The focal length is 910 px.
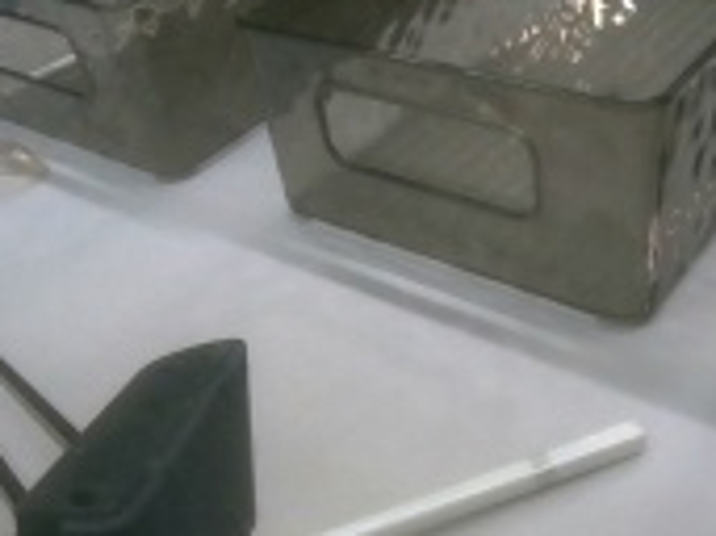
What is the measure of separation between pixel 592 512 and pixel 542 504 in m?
0.013

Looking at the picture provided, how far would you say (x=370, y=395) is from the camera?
0.890 feet

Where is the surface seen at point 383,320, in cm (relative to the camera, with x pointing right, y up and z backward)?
(0.9, -1.8, -29.9)

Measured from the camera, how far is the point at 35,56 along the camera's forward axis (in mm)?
407

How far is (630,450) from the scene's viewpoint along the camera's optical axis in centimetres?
23.8

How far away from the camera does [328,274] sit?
323mm

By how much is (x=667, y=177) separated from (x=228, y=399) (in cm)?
18.7

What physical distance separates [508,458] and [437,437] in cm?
2.1

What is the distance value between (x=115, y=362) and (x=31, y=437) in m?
0.036

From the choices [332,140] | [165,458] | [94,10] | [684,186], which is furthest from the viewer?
[94,10]

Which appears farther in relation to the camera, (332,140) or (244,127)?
(244,127)

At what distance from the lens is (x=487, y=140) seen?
27.6 centimetres

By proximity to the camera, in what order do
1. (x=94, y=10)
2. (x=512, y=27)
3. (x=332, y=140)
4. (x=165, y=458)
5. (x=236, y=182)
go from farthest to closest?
(x=512, y=27), (x=236, y=182), (x=94, y=10), (x=332, y=140), (x=165, y=458)

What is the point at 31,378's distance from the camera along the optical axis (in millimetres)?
303

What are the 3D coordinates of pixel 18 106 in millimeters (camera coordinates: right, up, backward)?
(-154, 73, -440)

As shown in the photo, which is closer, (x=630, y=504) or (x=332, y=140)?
(x=630, y=504)

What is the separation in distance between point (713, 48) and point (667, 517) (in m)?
0.130

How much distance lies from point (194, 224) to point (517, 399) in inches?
6.28

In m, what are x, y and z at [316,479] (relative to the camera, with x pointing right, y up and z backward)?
(-0.011, -0.059, -0.249)

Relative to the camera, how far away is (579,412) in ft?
0.828

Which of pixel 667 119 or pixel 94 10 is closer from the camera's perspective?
pixel 667 119

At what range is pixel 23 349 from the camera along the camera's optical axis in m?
0.315

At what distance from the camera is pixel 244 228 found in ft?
1.161
